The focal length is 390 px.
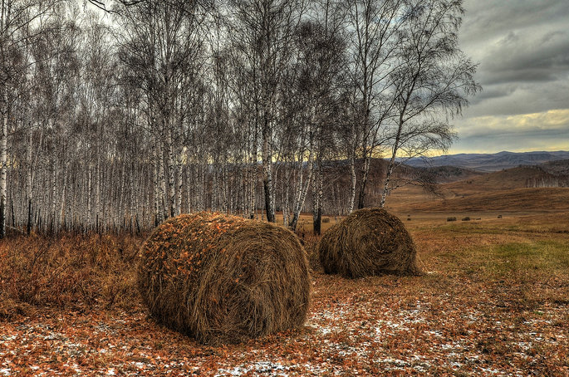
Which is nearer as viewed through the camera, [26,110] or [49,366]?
[49,366]

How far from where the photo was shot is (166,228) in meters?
7.58

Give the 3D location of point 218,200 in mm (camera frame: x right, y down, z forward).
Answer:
(-5253, 807, 29933)

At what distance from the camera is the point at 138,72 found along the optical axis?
13983mm

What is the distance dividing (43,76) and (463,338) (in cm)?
2061

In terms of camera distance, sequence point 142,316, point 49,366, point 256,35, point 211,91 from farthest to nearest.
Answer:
point 211,91, point 256,35, point 142,316, point 49,366

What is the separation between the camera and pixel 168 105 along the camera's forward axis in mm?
14410

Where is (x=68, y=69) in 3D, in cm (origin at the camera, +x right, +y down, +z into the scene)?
(-1248, -690, 2053)

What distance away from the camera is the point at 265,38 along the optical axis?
1554 cm

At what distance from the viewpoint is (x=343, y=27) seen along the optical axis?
2046cm

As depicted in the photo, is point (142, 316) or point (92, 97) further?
point (92, 97)

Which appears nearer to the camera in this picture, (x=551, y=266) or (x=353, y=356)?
(x=353, y=356)

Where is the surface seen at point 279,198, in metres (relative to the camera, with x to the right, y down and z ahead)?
(-1.13, 1.25, 58.48)

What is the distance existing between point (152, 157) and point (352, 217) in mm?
18472

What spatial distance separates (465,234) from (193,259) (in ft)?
75.9

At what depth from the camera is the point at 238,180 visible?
2580cm

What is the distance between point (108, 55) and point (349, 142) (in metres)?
16.3

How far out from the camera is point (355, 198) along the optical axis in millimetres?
23079

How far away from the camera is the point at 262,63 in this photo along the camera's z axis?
15688 mm

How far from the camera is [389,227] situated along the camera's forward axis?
1304 cm

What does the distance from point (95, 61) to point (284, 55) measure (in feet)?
45.1

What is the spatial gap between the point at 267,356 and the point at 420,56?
17.3 metres

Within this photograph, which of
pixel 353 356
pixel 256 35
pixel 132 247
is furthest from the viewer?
pixel 256 35
